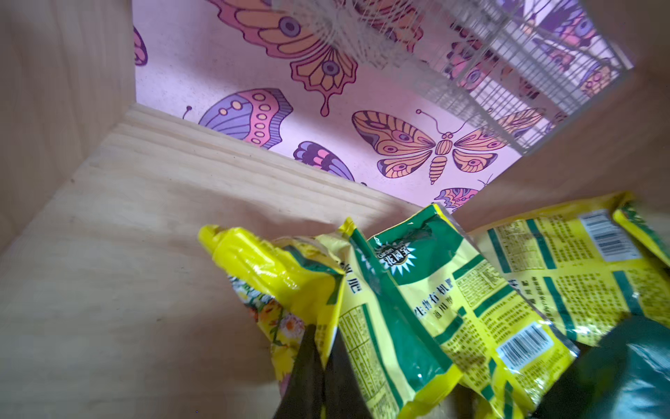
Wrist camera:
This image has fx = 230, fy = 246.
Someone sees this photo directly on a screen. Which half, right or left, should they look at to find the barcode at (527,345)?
Right
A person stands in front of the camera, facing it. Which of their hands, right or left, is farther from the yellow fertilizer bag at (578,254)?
Right
